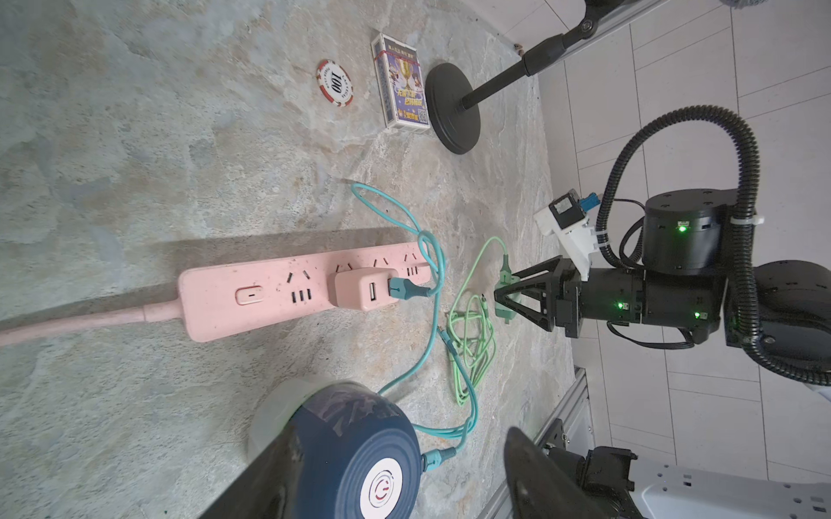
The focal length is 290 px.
The lateral move that lines the hand up with the pink adapter at <365, 290> is 3 cm to the left.
From the look of it, the pink adapter at <365, 290> is 21 cm from the camera.
